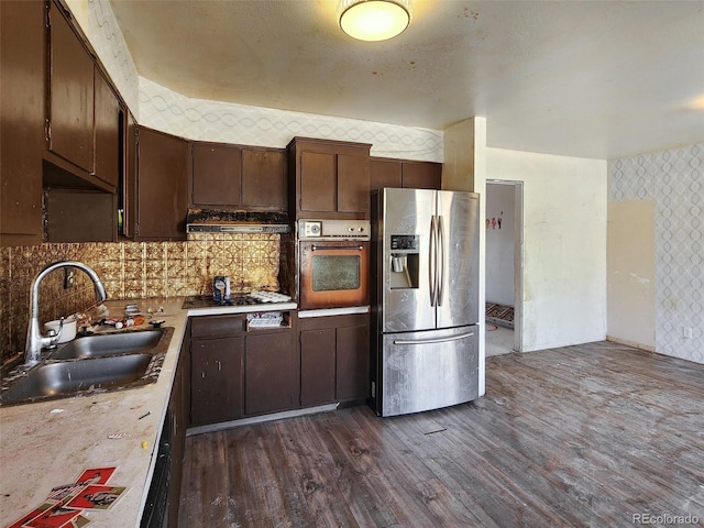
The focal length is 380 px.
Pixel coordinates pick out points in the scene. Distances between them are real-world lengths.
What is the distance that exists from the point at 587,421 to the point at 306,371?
2.35 m

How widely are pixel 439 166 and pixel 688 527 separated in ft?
10.8

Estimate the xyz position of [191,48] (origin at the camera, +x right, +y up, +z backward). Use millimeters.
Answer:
(-1011, 1358, -2373)

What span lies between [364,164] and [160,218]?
171 cm

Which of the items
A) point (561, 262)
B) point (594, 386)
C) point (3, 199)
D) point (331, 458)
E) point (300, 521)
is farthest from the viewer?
point (561, 262)

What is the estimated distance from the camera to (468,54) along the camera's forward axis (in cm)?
238

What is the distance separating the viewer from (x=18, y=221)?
917 millimetres

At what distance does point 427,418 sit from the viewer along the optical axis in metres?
3.17

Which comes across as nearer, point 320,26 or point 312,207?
point 320,26

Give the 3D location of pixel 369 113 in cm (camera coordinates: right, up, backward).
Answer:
(16, 141, -352)

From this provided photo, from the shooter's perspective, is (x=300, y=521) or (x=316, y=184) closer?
(x=300, y=521)

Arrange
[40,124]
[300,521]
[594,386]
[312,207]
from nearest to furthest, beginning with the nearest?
[40,124]
[300,521]
[312,207]
[594,386]

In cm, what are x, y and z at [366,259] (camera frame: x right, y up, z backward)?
(13, 4, -329)

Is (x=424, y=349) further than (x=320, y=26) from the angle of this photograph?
Yes

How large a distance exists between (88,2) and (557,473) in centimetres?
359

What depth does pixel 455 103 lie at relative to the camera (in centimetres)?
322

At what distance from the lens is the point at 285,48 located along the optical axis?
2352mm

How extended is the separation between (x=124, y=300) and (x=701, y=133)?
591 cm

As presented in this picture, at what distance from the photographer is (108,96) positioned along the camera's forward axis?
1868 millimetres

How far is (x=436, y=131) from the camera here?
400 centimetres

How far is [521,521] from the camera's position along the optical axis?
196 centimetres

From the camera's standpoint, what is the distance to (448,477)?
235 centimetres

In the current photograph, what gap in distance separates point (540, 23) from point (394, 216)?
1558mm
